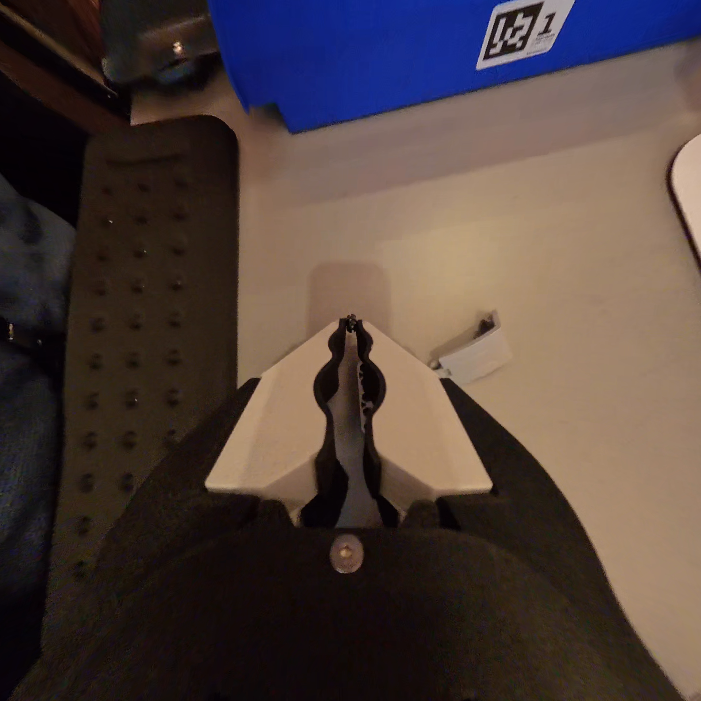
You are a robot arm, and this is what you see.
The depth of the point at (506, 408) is 0.158 m.
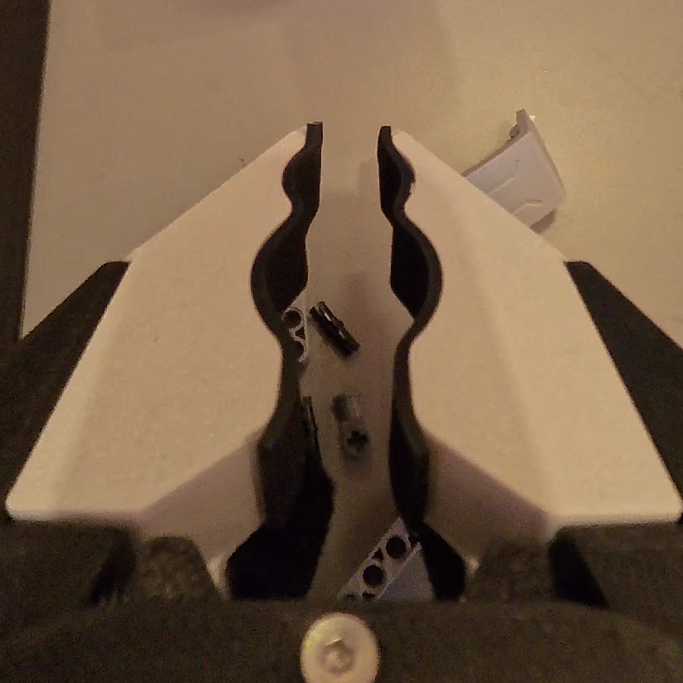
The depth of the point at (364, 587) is 0.171 m.
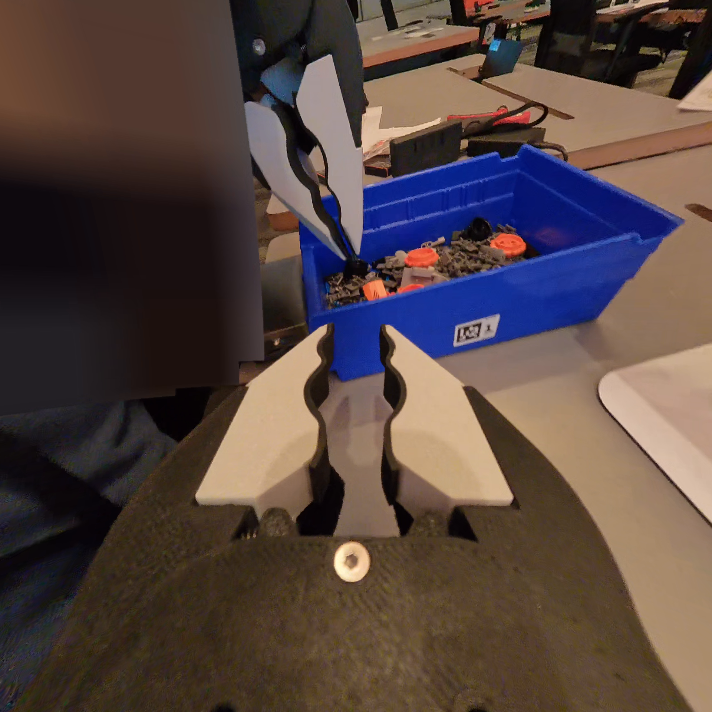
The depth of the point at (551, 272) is 0.227 m.
